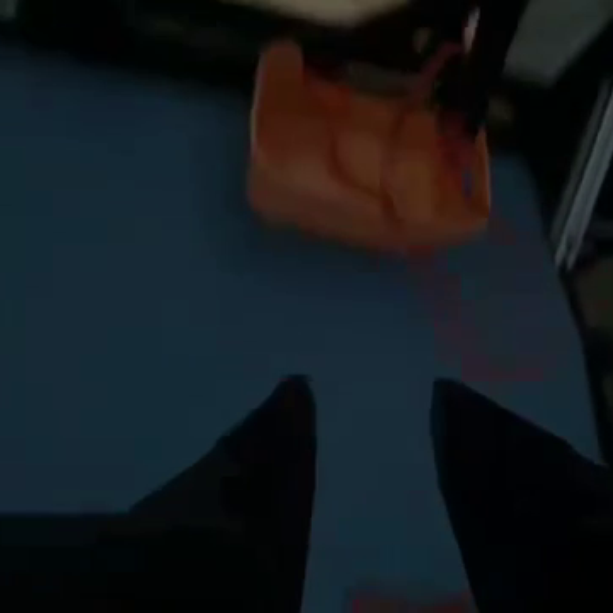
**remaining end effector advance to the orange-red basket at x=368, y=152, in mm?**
318

